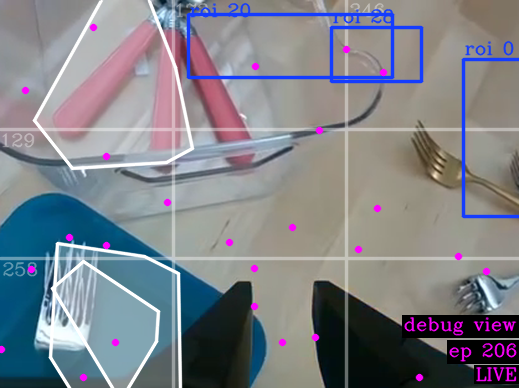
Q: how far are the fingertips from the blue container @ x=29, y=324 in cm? 17.0 cm
